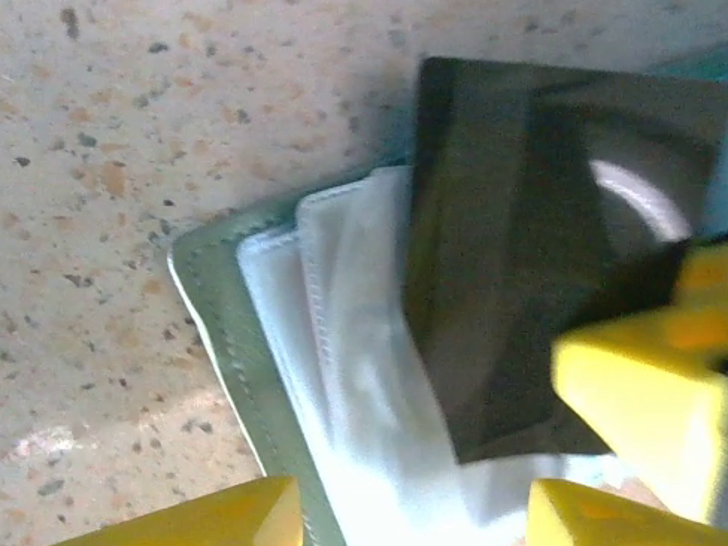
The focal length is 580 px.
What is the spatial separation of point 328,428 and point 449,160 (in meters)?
0.06

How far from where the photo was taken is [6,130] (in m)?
0.10

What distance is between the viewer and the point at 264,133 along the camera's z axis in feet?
0.36

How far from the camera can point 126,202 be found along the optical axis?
104 millimetres

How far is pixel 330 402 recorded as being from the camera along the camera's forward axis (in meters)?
0.12

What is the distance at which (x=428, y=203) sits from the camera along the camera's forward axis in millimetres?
106

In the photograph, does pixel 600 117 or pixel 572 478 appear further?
pixel 572 478

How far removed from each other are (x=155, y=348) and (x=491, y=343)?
0.07m

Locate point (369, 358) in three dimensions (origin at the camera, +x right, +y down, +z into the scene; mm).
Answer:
(1, 17, 117)

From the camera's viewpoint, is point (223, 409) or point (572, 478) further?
point (572, 478)

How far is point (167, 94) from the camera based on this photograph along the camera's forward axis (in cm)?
10.2

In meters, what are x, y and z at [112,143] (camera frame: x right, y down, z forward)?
(-0.042, -0.022, 0.101)

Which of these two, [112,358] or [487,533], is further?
[487,533]

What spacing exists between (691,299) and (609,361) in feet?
0.07

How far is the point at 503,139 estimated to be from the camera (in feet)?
0.33

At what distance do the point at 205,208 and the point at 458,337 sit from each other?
5.5 centimetres

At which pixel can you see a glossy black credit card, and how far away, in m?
(525, 234), 0.106 m

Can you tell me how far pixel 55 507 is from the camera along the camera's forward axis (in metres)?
0.11
